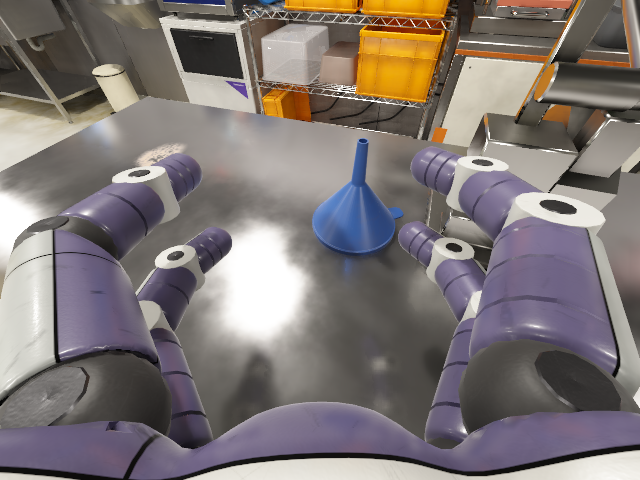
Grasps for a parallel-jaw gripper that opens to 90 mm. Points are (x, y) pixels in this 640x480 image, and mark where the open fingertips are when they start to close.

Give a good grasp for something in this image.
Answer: [[332, 178], [384, 158]]

